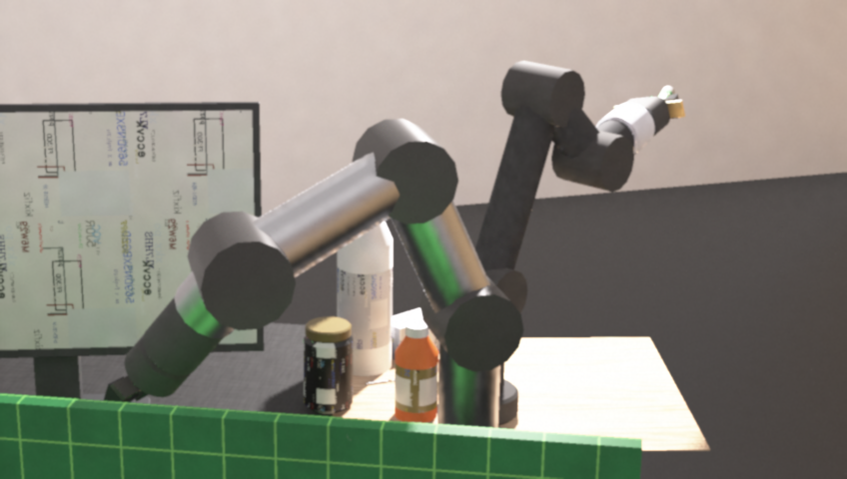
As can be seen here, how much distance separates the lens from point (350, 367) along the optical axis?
190.0 cm

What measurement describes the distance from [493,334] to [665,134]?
373.6 cm

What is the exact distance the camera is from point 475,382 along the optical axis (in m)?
1.696

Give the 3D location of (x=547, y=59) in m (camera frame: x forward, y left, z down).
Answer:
(5.037, -0.428, -0.621)

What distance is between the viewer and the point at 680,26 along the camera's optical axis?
16.961ft

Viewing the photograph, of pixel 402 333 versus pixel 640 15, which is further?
pixel 640 15

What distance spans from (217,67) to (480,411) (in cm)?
313.1

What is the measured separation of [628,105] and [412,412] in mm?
506

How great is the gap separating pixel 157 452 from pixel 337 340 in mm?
519

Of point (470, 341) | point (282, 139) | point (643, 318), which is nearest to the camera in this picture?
point (470, 341)

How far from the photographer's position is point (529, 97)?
183.0 centimetres

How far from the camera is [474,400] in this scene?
1.703 meters

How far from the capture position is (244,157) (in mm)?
1765

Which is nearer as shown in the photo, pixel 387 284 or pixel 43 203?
pixel 43 203

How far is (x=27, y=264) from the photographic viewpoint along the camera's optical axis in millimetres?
1776

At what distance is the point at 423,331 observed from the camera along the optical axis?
1.859 meters

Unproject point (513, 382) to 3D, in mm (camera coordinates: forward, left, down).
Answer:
(2012, -124, 197)

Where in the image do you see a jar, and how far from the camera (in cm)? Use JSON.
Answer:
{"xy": [328, 364], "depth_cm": 187.9}
